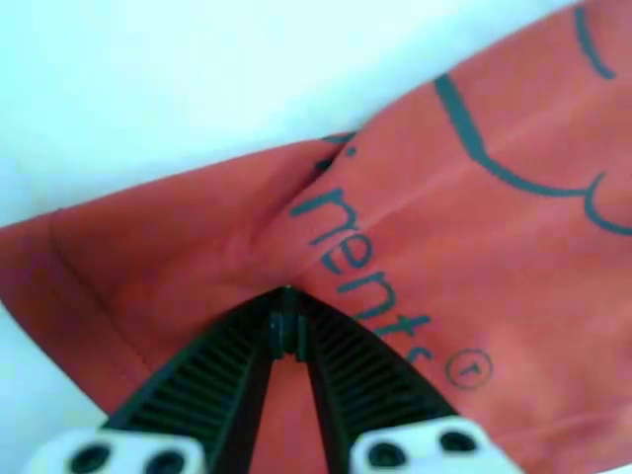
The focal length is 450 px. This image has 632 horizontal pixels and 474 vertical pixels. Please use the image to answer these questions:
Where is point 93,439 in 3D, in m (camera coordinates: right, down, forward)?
(-0.035, 0.034, 0.074)

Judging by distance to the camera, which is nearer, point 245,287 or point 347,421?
point 347,421

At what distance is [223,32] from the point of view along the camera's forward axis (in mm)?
95

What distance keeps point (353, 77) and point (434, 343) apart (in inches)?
3.26

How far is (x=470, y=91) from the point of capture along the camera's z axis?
10.3 centimetres

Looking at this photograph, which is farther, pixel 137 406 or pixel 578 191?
pixel 578 191

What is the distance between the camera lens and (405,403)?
86mm

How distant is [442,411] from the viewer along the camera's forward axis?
8.4cm

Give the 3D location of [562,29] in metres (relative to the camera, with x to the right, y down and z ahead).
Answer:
(0.056, -0.044, 0.098)

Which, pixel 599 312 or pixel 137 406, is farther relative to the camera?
pixel 599 312

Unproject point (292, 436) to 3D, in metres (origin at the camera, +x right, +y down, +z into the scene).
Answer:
(-0.004, 0.069, 0.152)

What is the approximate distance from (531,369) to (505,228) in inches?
2.21

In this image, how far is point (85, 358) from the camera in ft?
0.420

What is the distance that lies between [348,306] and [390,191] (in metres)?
0.037

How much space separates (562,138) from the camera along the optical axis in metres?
0.108

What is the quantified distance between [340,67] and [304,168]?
0.98 inches

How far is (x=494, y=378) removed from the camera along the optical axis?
0.146 metres

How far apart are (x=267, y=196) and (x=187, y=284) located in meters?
0.034

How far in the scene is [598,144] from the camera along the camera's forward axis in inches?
4.28

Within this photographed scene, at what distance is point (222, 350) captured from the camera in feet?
0.335
